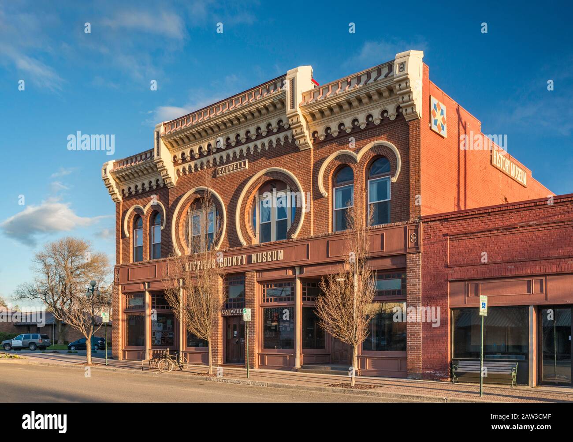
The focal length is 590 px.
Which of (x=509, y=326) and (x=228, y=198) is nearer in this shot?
(x=509, y=326)

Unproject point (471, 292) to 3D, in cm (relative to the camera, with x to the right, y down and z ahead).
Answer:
(622, 239, 1988)

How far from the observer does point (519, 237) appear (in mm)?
18891

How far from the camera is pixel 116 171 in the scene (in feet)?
115

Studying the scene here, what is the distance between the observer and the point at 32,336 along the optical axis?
57.4 m

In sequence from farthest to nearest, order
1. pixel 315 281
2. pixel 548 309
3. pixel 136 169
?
pixel 136 169 → pixel 315 281 → pixel 548 309

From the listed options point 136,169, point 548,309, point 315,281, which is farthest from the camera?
point 136,169

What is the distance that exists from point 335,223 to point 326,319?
5.24 meters

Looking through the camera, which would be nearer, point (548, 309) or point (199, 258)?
point (548, 309)

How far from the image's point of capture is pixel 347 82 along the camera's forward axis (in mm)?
23969

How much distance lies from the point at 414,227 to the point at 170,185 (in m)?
15.4

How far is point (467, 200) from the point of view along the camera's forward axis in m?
24.9

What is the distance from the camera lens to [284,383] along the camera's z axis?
800 inches

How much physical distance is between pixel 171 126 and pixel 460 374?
19.9 metres

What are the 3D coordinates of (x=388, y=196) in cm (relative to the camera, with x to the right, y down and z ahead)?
(390, -95, 2261)

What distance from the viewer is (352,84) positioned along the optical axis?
936 inches

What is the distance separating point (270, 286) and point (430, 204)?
8401 millimetres

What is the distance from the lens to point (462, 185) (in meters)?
24.5

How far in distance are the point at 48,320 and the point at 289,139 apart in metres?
63.7

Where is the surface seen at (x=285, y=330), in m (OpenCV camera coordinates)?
(-0.03, 4.72, 25.52)

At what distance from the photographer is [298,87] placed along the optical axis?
82.4ft
